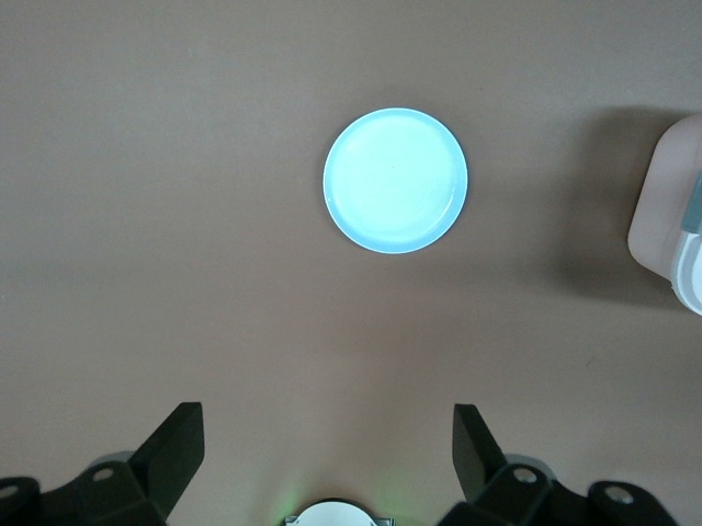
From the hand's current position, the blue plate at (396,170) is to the right.
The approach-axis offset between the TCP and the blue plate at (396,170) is 15.9 inches.
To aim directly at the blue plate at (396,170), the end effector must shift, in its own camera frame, up.
